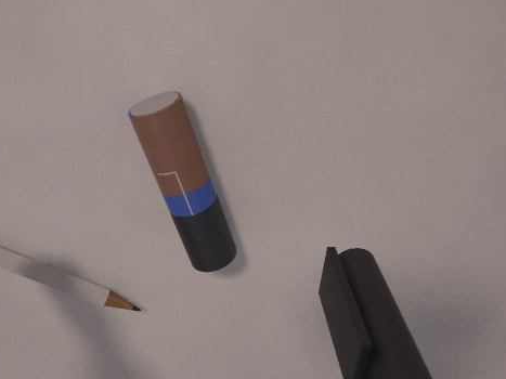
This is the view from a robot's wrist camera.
**Question:** hmm, the battery... left of my hand or right? Answer in a sentence.
**Answer:** To grasp the battery, the jaws have to slide right.

**Question:** Need to know: does aligning with the pencil seen at (22, 264) require a leftward move of the jaws?
**Answer:** yes

**Question:** Give me the in-plane correction for aiming the gripper at the spot at (160, 187). I need it in centimetres. Answer in a sentence.
**Answer:** Before approaching the spot at (160, 187), the arm must first move 0.3 cm to the right and 1.3 cm up.

**Question:** What's the left-right separation from the fingertips to the spot at (224, 234)? I need it in centimetres. Answer in a sentence.
**Answer:** Measured left/right from the fingertips, the spot at (224, 234) sits 2.6 cm to the right.

**Question:** By how much should the gripper move forward to bring its tips level with the battery? I need it in centimetres. Answer in a sentence.
**Answer:** The axial distance from the jaws to the battery is 2.1 cm.

**Question:** From the tips of the fingers, how far forward along the approach axis is the pencil seen at (22, 264)? I need it in centimetres. Answer in a sentence.
**Answer:** Counting only the direction the gripper points, the pencil seen at (22, 264) is ahead of the jaw tips by 3.3 cm.

**Question:** To have my jaws aim straight at the battery, which way in my camera view: up or down? Answer in a sentence.
**Answer:** To face the battery head-on, the arm should shift in its camera frame up.

